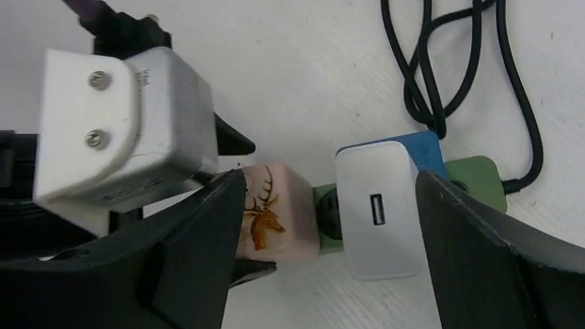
<question>Rotate the picture 90 degrees clockwise. Does the green power strip end up below or above the white plug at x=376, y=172?</question>
<answer>Below</answer>
<question>Would you be wrong to say the green power strip is in neither the centre nor the right of the picture?</question>
<answer>Yes</answer>
